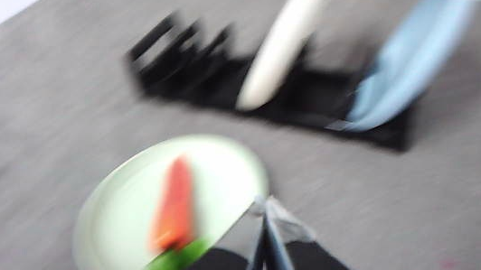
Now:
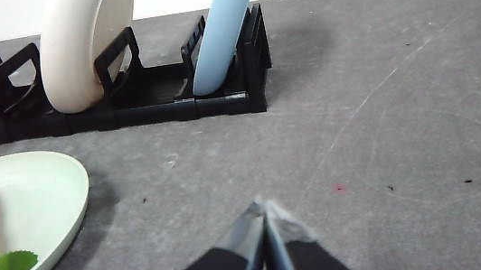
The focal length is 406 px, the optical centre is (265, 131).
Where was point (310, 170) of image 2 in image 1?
[431, 238]
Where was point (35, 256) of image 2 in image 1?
hidden
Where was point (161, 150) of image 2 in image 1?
[313, 165]
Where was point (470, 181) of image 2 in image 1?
out of view
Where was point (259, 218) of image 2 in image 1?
on the gripper
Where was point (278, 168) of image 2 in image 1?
[405, 225]
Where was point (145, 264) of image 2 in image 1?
out of view
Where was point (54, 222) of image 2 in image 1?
[234, 208]
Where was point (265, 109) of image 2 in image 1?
[406, 154]
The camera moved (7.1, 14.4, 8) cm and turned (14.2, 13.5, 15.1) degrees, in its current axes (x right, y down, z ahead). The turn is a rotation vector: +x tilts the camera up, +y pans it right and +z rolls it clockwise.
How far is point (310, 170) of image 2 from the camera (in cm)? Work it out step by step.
In image 1: (431, 238)
Lens distortion: small
With the camera's turn undone = (431, 238) rotated by (-14.2, -13.5, -15.1) degrees = (372, 305)
Shift in y = 305 - 170 = 135 px
Pixels from centre = 305 - 131 = 174 px
Depth = (focal length × move down - pixels from centre × move ahead) / shift = (406 × 14.4 - 174 × 8) / 135 = (5846.4 - 1392) / 135 = 4454.4 / 135 = 33.0 cm
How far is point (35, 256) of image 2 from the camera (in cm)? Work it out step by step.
In image 1: hidden, so can't triangulate
Estimated depth ≈ 28.2 cm
